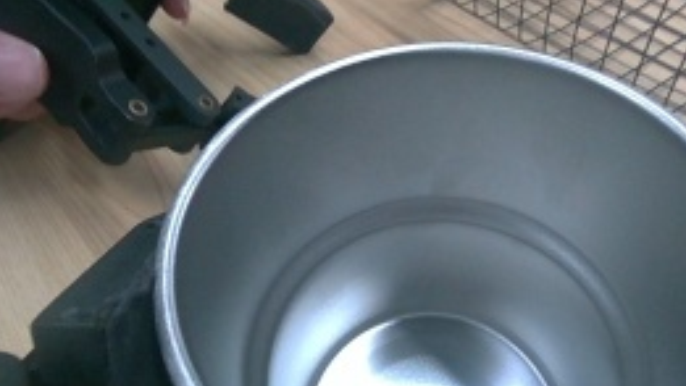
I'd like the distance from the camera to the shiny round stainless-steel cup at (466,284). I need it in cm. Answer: 12.5 centimeters
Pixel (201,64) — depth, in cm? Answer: 26.1 centimeters
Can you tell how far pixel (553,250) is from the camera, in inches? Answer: 4.3 inches
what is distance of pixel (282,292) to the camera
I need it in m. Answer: 0.106 meters
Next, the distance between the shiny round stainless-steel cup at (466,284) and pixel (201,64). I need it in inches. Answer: 7.1 inches
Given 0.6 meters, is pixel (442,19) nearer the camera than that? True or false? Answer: true
